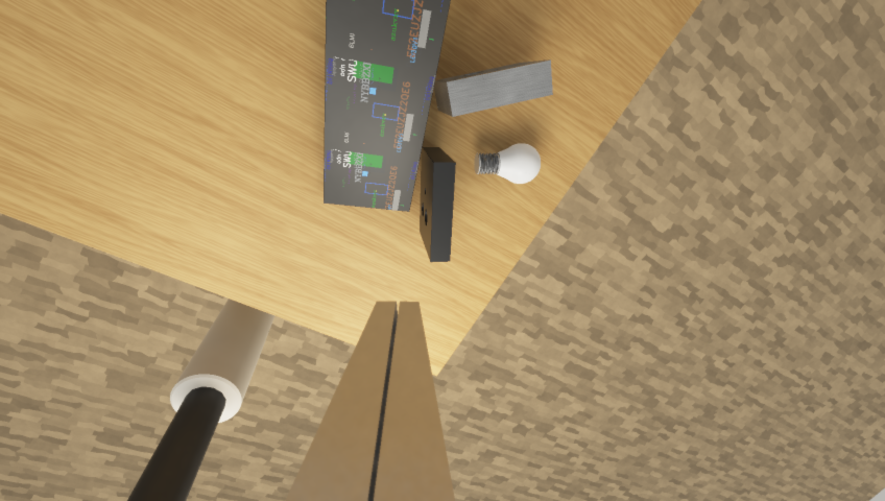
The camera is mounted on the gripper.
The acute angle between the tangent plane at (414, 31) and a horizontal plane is 20°.
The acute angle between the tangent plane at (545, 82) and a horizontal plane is 0°.
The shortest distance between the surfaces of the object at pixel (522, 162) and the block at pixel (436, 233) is 4.2 cm.
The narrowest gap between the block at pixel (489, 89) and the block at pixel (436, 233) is 4.3 cm.
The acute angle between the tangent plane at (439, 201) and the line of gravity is 90°.
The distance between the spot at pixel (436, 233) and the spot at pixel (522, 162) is 13.6 cm.
